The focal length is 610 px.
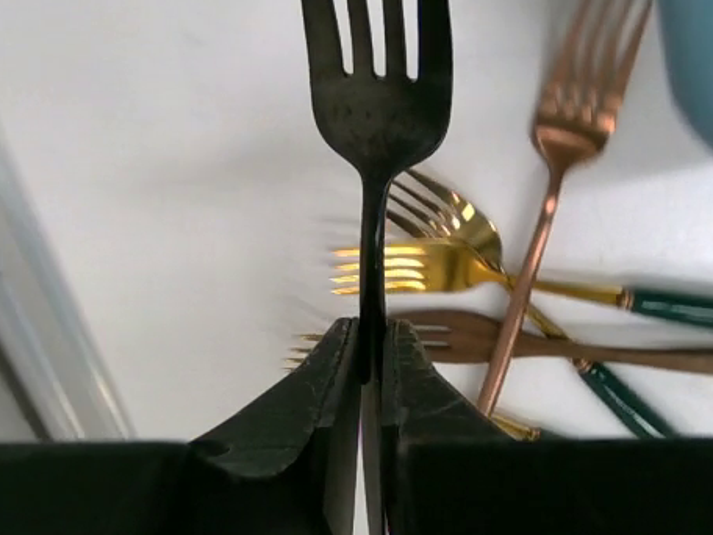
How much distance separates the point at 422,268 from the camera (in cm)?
23.9

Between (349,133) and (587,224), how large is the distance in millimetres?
130

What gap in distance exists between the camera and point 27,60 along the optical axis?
0.255 meters

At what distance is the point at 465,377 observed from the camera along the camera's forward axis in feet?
0.835

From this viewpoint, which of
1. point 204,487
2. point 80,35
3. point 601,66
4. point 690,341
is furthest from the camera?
point 80,35

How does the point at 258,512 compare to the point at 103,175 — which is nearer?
the point at 258,512

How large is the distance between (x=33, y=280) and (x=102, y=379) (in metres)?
0.063

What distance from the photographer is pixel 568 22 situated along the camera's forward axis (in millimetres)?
198

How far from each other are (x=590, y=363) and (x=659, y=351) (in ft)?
0.085

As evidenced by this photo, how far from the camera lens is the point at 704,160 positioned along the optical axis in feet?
0.660

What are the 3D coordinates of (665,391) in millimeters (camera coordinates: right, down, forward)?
(123, 49, 234)

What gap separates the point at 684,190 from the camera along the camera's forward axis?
207 millimetres

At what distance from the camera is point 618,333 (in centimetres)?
23.0

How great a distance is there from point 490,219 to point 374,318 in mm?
106

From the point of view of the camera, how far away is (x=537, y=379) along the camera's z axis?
0.247 metres

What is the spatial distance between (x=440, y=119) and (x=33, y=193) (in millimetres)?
226

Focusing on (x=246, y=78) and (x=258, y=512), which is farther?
(x=246, y=78)

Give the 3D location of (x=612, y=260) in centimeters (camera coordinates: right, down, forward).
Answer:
(9.5, -0.3, 22.2)

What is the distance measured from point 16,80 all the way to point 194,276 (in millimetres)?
108

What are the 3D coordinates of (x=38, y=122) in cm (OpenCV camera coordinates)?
(-13.4, -6.1, 26.4)

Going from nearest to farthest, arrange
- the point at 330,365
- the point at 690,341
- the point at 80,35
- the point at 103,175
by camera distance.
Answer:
the point at 330,365, the point at 690,341, the point at 80,35, the point at 103,175

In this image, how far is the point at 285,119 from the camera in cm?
23.6
